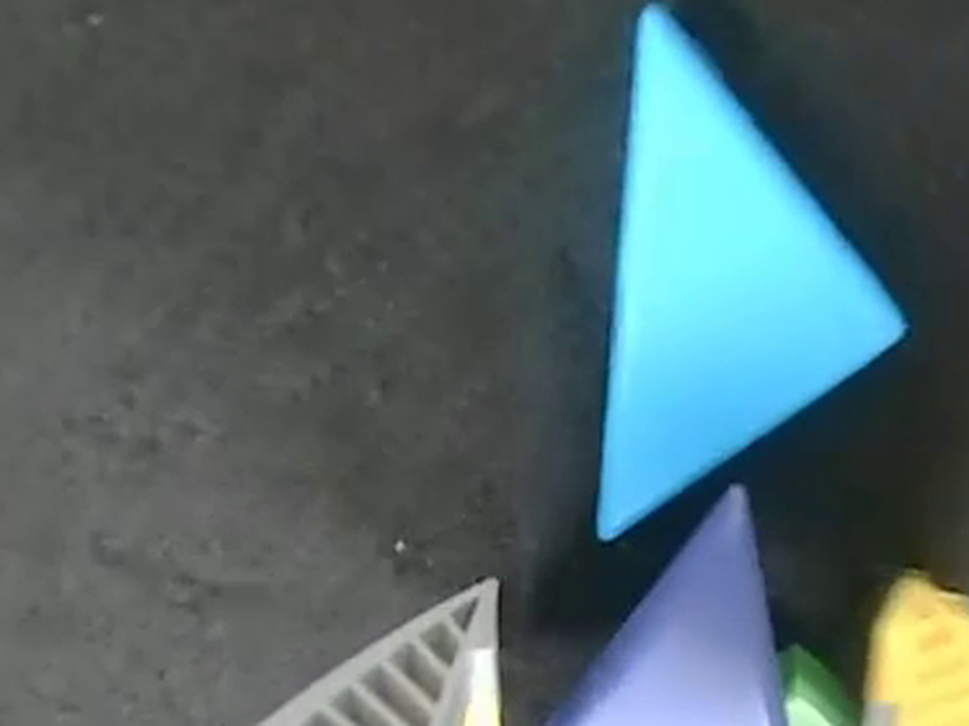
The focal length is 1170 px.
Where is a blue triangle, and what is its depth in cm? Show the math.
Position in the image: (750, 308)
Edges: (619, 270), (884, 290)
Size in pixels = √((884 - 619)² + (290 - 270)²) = 266 px
True size ≈ 2.1 cm
Depth = focal length · true size / size in pixels = 1170 · 2.1 / 266 = 9.2 cm
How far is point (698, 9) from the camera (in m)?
0.091
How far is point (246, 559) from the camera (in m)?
0.116
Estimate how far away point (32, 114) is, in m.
0.100
